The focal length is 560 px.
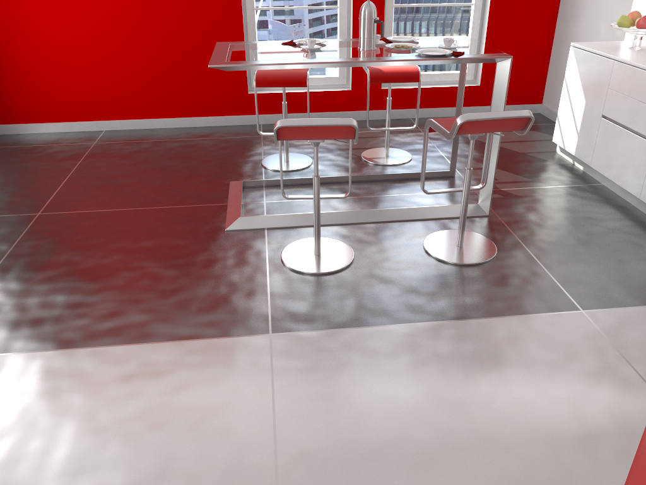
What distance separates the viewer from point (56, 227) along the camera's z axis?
355 centimetres

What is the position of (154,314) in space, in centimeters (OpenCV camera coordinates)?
(-81, 35, 270)

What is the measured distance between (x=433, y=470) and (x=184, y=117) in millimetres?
4397

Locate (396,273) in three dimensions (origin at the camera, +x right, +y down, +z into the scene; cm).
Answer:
(40, 17, 302)

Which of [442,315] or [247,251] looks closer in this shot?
[442,315]

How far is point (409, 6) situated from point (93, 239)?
3.65 m

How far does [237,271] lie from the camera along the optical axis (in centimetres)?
305

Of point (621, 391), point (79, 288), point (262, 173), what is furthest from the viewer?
point (262, 173)

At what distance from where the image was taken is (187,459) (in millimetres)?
1944

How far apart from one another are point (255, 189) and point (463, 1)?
2920 mm

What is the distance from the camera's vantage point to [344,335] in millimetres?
2545

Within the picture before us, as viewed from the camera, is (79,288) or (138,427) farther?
(79,288)

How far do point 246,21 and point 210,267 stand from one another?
9.92ft

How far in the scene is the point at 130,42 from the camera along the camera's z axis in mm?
5057

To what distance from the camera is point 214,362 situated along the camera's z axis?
7.85 feet

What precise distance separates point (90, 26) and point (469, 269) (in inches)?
158

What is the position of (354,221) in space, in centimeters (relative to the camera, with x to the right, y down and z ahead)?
(20, -13, 355)

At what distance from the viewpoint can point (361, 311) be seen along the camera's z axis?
8.89 ft

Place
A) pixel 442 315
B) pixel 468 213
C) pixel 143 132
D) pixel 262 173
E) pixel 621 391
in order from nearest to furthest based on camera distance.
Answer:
pixel 621 391 < pixel 442 315 < pixel 468 213 < pixel 262 173 < pixel 143 132

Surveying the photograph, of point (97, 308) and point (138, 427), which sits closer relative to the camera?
point (138, 427)

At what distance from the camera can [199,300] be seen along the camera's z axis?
280 centimetres

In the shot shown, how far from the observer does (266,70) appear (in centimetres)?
416

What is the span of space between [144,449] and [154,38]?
4.11 m
